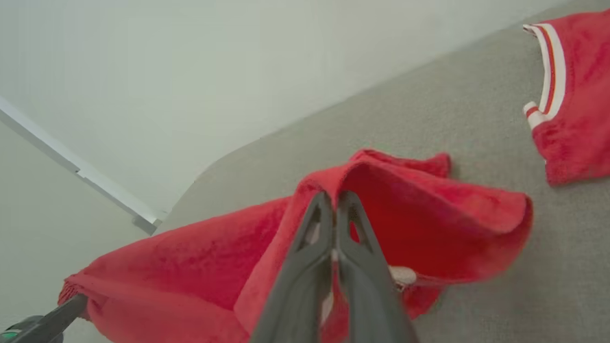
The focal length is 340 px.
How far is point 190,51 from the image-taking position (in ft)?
2.43

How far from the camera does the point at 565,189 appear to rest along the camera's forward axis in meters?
0.20

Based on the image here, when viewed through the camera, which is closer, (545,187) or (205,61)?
(545,187)

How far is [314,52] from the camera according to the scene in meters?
0.65

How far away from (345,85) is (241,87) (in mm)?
229

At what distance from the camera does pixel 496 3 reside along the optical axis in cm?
46.6

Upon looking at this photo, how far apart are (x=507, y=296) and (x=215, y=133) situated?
2.548 feet

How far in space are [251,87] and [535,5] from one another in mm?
528

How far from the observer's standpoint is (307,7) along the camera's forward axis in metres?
0.60

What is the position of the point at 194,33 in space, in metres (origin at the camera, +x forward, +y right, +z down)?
(0.712, -0.215, -0.270)

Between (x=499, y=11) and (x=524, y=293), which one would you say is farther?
(x=499, y=11)

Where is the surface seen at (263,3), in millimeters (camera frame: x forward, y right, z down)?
(621, -71, -293)

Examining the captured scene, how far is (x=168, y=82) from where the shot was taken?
32.13 inches

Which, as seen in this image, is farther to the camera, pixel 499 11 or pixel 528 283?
pixel 499 11

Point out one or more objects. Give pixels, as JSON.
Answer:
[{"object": "garment", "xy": [443, 229]}]

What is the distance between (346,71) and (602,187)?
1.679 ft

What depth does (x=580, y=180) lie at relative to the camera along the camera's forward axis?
19.8 centimetres

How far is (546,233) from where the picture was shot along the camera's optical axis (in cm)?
19.3
